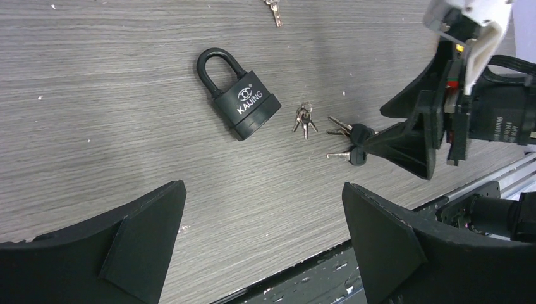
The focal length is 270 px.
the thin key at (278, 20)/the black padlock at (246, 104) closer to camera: black padlock
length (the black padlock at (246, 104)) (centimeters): 8.7
